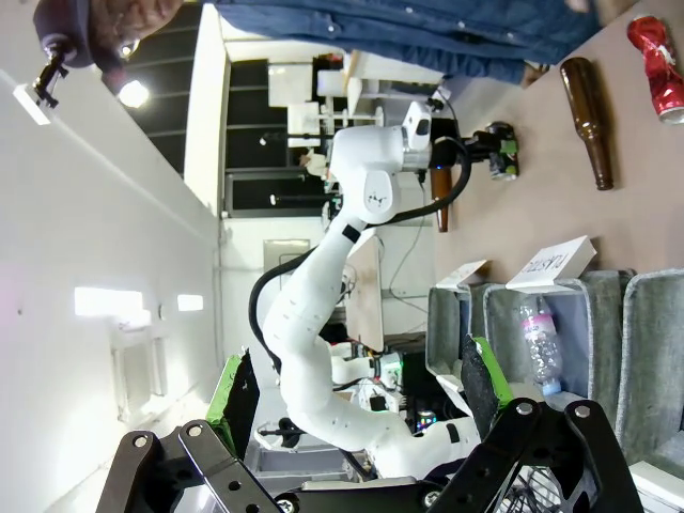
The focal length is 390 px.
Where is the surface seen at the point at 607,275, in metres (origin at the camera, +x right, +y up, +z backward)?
(0.339, -0.015, -0.420)

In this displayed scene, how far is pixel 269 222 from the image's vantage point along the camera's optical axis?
5560mm

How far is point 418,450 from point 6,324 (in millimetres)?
1697

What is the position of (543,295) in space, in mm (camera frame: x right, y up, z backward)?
(344, -55, -609)

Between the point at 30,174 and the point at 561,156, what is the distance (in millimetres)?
2116

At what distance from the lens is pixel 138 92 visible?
3.894 meters

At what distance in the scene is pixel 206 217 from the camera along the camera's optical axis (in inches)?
200.48

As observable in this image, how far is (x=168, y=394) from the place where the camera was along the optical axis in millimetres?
3071

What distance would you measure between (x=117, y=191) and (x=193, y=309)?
2.041m

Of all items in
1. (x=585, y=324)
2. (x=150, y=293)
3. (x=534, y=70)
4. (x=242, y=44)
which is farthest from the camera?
(x=242, y=44)

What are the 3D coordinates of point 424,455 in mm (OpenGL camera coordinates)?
(192, -446, -820)

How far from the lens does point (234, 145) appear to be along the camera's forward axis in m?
5.751

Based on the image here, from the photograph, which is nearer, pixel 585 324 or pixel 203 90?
pixel 585 324

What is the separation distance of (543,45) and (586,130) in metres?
0.200

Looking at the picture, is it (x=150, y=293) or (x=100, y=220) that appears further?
(x=150, y=293)

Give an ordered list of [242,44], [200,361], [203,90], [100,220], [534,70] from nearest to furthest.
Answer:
[534,70] < [100,220] < [200,361] < [242,44] < [203,90]

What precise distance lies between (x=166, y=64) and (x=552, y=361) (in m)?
6.767

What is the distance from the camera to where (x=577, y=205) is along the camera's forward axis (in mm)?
529

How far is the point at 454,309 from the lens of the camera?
0.987 m

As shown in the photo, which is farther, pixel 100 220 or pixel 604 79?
pixel 100 220

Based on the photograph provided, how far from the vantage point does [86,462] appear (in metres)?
1.653

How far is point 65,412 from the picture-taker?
1583 millimetres

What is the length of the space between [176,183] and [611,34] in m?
4.119
